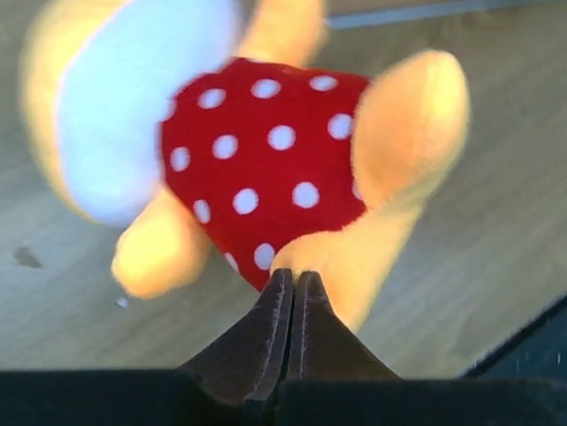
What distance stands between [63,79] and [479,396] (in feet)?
0.503

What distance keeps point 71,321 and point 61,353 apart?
17mm

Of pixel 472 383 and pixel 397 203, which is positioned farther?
pixel 397 203

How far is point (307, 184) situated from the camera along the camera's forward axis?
0.485 ft

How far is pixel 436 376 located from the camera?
1.021 feet

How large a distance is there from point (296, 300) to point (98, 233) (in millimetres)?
189

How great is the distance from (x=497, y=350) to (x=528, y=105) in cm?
16.1

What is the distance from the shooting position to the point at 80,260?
0.900 ft

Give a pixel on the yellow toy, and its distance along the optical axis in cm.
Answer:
[253,146], 15.7 cm

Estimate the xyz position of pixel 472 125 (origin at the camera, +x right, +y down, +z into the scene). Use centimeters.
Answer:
(12.1, -5.6, 32.0)

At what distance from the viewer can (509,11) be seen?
33.1 centimetres

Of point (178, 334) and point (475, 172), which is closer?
point (178, 334)

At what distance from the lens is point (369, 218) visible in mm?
146

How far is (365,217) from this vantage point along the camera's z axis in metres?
0.145

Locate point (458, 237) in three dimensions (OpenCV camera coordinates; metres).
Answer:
(0.110, 0.015, 0.316)

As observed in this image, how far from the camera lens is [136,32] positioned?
163 millimetres

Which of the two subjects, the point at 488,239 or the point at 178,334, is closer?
the point at 178,334

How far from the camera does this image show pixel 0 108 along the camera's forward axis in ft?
0.891
